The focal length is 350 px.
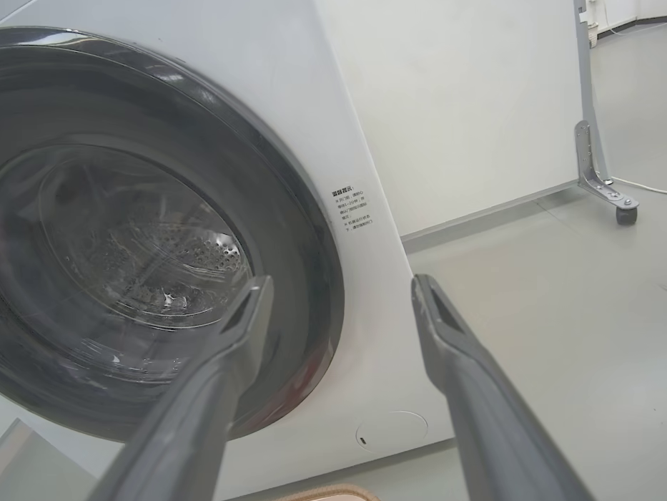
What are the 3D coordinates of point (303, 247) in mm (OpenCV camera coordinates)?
(-29, -2, 347)

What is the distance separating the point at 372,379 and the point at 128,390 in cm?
31.7

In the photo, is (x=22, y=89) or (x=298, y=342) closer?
(x=22, y=89)

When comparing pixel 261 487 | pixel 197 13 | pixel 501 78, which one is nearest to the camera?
pixel 197 13

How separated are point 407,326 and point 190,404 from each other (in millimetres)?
385

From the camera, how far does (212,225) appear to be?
415 millimetres

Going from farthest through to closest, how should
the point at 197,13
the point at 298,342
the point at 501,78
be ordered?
the point at 501,78 → the point at 298,342 → the point at 197,13

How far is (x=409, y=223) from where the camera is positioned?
997 millimetres

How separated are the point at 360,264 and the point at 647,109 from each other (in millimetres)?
1610

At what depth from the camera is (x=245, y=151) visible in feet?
0.997

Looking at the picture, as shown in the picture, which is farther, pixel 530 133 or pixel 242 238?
pixel 530 133

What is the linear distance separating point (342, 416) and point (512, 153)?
2.571ft

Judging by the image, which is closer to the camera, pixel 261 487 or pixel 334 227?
pixel 334 227

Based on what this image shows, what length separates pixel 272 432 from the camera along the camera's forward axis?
0.517 meters

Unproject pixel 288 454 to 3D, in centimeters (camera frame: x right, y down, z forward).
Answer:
(-6.9, 31.5, 54.6)

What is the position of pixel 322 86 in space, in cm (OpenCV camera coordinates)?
(-0.9, -14.0, 30.1)

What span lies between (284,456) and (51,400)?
12.80 inches

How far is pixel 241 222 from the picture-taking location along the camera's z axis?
1.149ft

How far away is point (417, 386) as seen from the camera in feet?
1.571

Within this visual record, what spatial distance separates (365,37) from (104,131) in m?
0.648

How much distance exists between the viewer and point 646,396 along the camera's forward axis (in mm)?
494

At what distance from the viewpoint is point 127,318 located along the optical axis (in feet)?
1.565

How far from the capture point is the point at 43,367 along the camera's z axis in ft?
1.466
